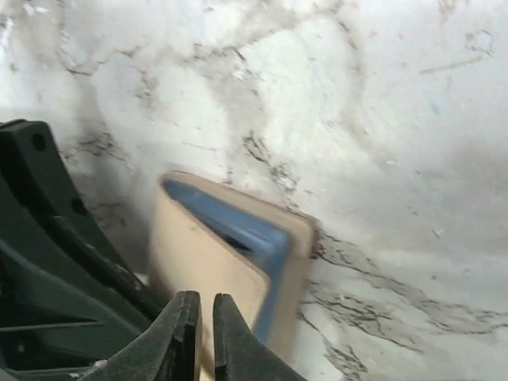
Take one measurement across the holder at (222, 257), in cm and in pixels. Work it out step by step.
Physical size: about 7.1 cm
Edge pixels: (152, 233), (301, 289)
Apparent size = sqrt((301 - 152)^2 + (289 - 233)^2) = 159 px
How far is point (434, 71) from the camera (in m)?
0.144
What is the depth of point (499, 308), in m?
0.158
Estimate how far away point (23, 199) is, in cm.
20.8
